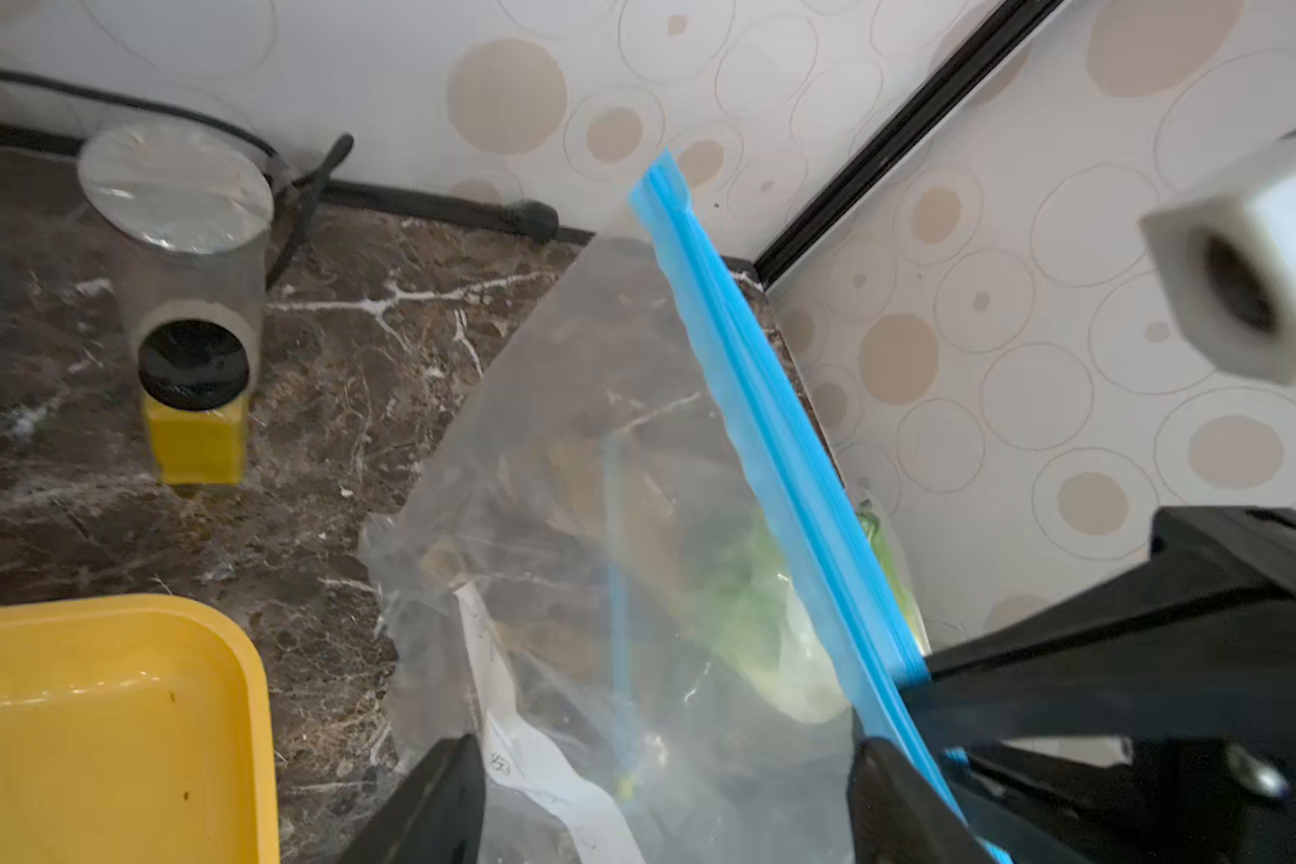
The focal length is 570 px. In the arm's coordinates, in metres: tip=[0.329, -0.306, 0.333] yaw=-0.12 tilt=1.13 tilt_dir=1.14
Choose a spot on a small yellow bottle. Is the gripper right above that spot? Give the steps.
Small yellow bottle: at (192, 414)
Where the gripper would land: (346, 816)
Offset right in the image ~ -0.124 m
Offset up in the image ~ 0.155 m
Image right, in the arm's axes = (cos(yaw), sin(yaw)) = (cos(-0.12), sin(-0.12)) = (0.993, -0.120)
Image up, in the arm's axes = (-sin(yaw), cos(yaw)) = (0.120, 0.993)
Move = offset right * image right + offset up * image up = -0.124 * (0.993, -0.120) + 0.155 * (0.120, 0.993) = (-0.105, 0.169) m
Target = tip + move = (0.329, -0.306) + (-0.105, 0.169) = (0.224, -0.137) m
Distance to move = sqrt((-0.105)**2 + 0.169**2) = 0.199 m
Lined up (within 0.02 m)? 0.199 >= 0.02, so no
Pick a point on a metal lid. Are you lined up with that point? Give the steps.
Metal lid: at (179, 225)
Where the gripper would land: (346, 816)
Offset right in the image ~ -0.145 m
Offset up in the image ~ 0.204 m
Image right, in the arm's axes = (cos(yaw), sin(yaw)) = (cos(-0.12), sin(-0.12)) = (0.993, -0.120)
Image up, in the arm's axes = (-sin(yaw), cos(yaw)) = (0.120, 0.993)
Move = offset right * image right + offset up * image up = -0.145 * (0.993, -0.120) + 0.204 * (0.120, 0.993) = (-0.120, 0.220) m
Target = tip + move = (0.329, -0.306) + (-0.120, 0.220) = (0.209, -0.086) m
Distance to move = sqrt((-0.120)**2 + 0.220**2) = 0.251 m
Lined up (within 0.02 m)? 0.251 >= 0.02, so no
